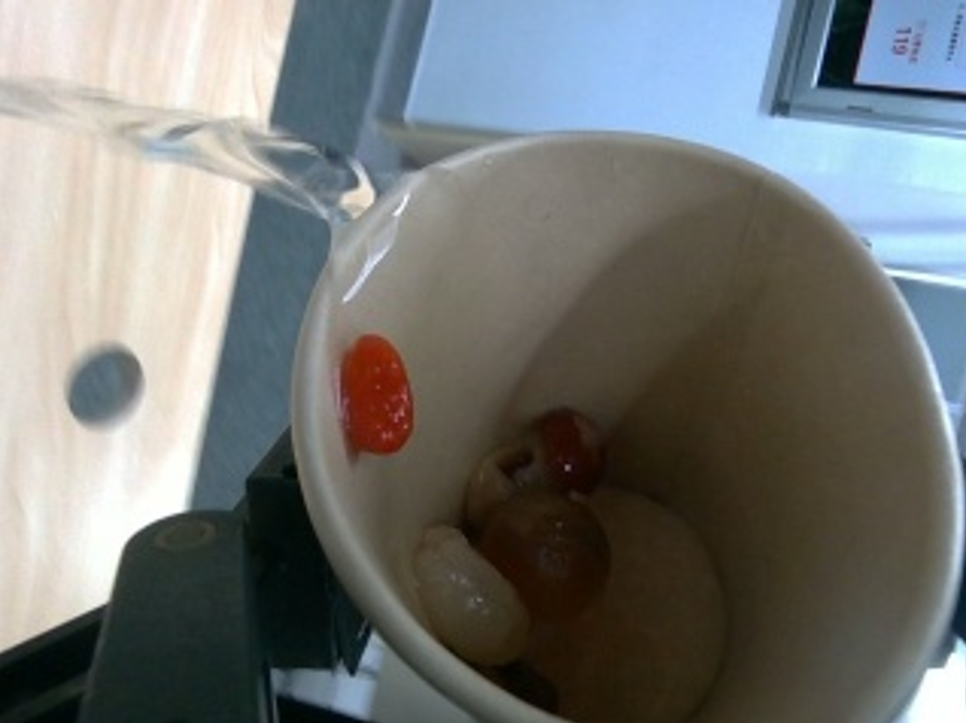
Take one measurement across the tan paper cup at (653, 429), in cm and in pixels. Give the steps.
Actual size ≈ 7.1 cm
Endpoints: (296, 429), (946, 429)
Size in pixels = 946 - 296 = 650 px
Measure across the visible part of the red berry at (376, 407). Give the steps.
Actual size ≈ 1.5 cm
Endpoints: (376, 335), (376, 451)
Size in pixels = 451 - 335 = 116 px
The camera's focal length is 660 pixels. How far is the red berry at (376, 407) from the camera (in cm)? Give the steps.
Distance from the camera = focal length · actual size / size in pixels = 660 · 1.5 / 116 = 8.5 cm
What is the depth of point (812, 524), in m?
0.093
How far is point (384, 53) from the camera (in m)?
1.557
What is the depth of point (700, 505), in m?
0.139
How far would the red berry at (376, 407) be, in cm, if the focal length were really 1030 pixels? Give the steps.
Distance from the camera = focal length · actual size / size in pixels = 1030 · 1.5 / 116 = 13.3 cm
